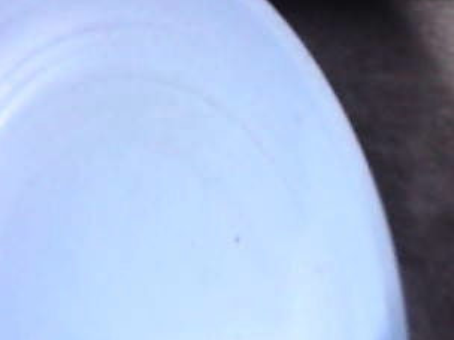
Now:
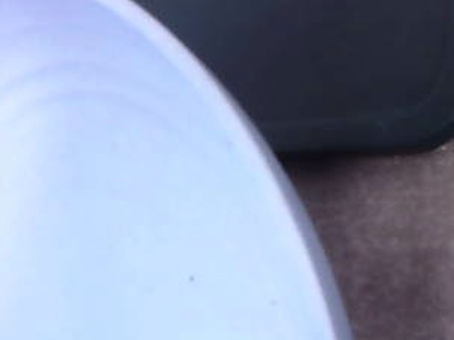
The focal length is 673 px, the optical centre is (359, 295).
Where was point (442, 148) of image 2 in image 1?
out of view
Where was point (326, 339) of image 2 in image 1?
moved
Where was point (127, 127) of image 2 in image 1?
out of view
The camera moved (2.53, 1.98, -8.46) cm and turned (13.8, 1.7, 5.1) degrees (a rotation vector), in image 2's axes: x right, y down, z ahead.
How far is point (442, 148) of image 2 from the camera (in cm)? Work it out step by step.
Same point in image 1: out of view, so can't triangulate
Depth ≈ 21.1 cm
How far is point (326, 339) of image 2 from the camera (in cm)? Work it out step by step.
Same point in image 1: it moved, so can't triangulate
Depth ≈ 9.7 cm
